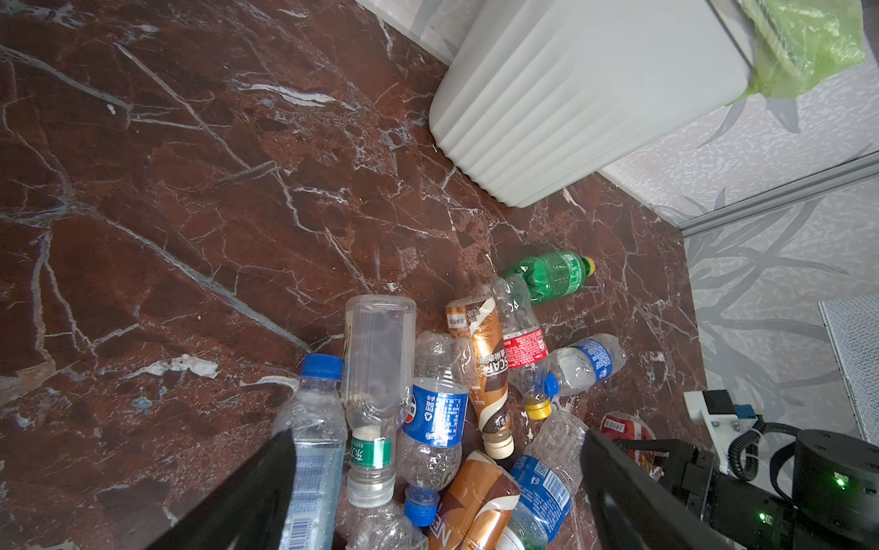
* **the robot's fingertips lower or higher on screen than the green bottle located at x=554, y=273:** lower
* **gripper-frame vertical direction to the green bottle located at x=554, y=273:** down
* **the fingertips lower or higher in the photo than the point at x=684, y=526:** higher
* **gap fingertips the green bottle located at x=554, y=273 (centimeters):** 35
